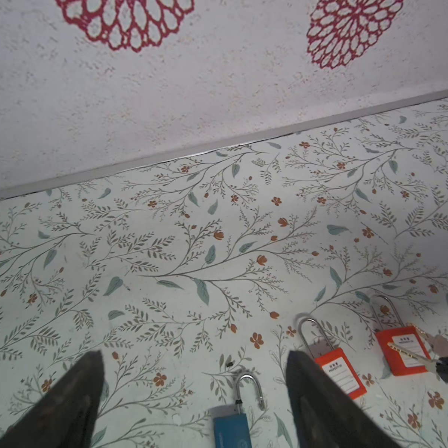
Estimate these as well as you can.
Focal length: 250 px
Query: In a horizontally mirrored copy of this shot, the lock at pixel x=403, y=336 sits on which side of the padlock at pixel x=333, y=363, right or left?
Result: left
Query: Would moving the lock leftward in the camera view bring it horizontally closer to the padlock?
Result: yes
